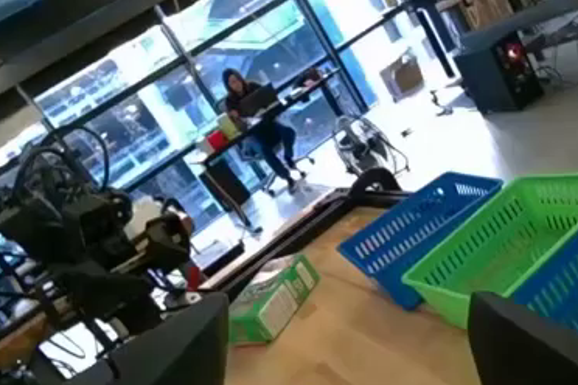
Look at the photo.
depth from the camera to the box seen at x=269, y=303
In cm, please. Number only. 57.3
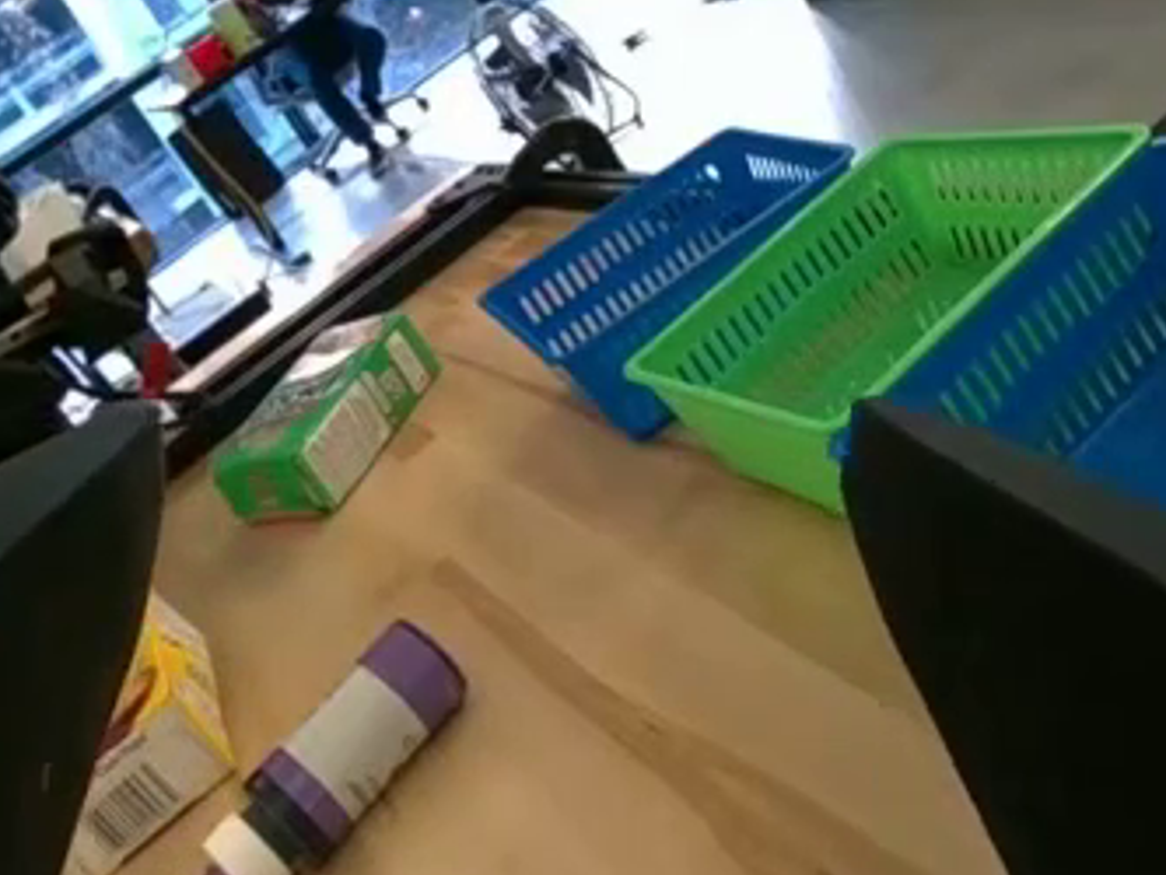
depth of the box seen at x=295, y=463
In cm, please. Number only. 56.1
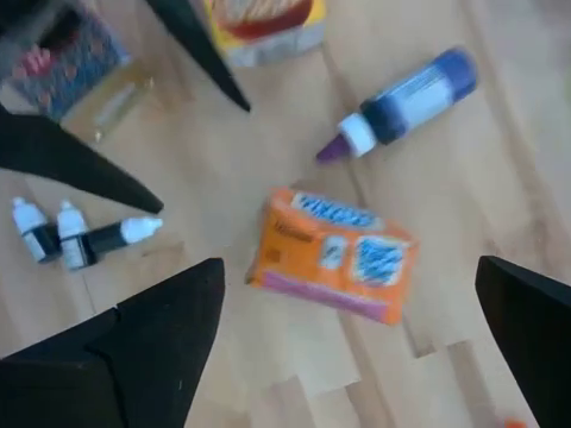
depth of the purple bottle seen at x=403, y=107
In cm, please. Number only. 25.4
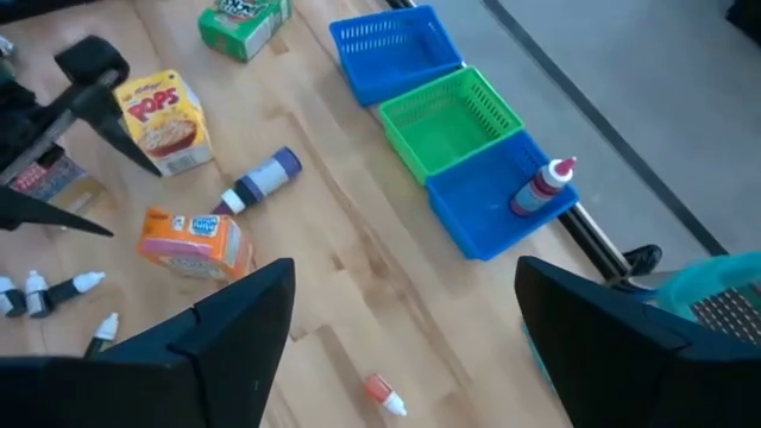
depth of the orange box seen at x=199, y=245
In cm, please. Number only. 31.0
